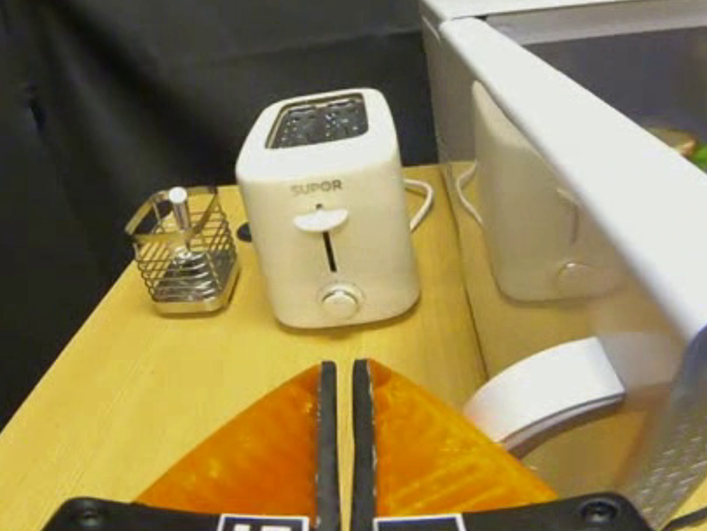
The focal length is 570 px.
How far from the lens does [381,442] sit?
0.372ft

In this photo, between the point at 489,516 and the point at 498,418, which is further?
the point at 498,418

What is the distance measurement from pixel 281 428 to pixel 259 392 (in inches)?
10.97

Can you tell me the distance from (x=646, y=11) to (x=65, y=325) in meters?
0.860

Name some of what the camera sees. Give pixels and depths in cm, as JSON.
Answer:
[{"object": "microwave door", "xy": [625, 226], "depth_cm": 10.9}]

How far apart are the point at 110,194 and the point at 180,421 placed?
528 millimetres

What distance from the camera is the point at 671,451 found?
110 mm

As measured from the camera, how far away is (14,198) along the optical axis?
66.6 centimetres

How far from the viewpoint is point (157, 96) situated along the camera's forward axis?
2.293 ft

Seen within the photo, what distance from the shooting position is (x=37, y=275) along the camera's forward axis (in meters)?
0.724

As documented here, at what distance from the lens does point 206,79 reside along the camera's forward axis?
689 mm

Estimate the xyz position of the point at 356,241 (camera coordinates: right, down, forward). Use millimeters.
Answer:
(2, -18, 387)

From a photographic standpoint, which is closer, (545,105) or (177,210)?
(545,105)

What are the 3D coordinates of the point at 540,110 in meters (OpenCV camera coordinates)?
(0.063, -0.056, 0.172)

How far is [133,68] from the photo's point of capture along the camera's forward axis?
26.41 inches

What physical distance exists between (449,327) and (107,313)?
30.7 cm

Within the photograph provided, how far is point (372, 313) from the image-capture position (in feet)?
1.411
